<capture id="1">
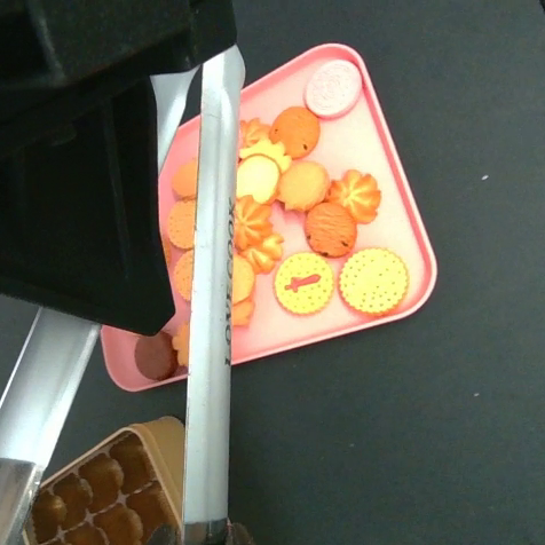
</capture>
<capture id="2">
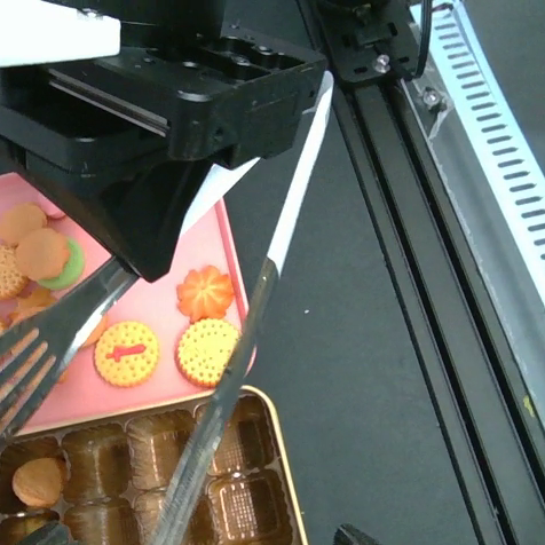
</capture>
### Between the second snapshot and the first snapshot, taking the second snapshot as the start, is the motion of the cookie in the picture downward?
no

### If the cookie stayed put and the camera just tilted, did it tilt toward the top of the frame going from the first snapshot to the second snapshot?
yes

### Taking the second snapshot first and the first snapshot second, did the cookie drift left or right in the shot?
right

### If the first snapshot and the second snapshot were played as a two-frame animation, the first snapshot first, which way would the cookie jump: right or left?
left

